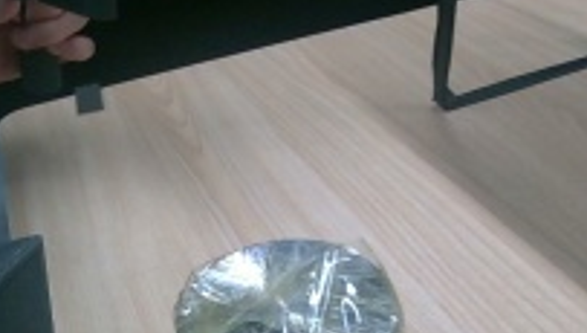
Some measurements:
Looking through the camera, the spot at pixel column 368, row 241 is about 40.0 cm away.
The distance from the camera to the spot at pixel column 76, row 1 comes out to 29.9 cm.
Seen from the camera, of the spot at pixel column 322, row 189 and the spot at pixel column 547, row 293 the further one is the spot at pixel column 322, row 189.
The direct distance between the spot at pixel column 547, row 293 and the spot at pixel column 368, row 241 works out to 10.9 cm.
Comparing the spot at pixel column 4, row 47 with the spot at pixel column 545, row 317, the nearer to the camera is the spot at pixel column 545, row 317.
